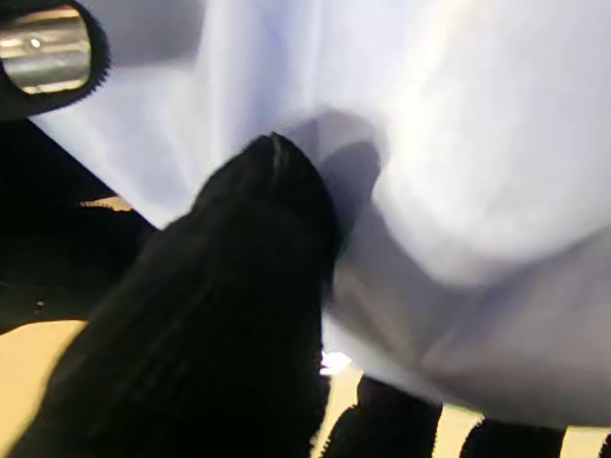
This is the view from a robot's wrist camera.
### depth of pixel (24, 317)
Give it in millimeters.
176mm

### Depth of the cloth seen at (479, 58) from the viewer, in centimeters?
7.2cm

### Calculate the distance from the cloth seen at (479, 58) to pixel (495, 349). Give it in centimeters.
3.9cm

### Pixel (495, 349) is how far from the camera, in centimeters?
8.6cm

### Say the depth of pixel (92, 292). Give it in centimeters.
17.6cm

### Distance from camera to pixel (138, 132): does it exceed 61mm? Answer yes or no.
yes

